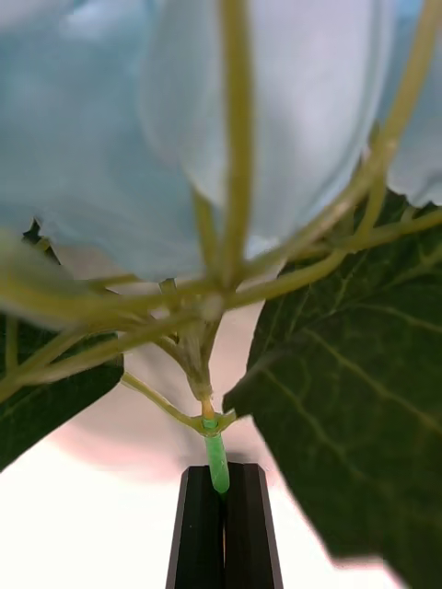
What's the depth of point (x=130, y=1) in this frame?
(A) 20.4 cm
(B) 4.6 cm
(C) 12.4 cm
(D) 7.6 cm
(B)

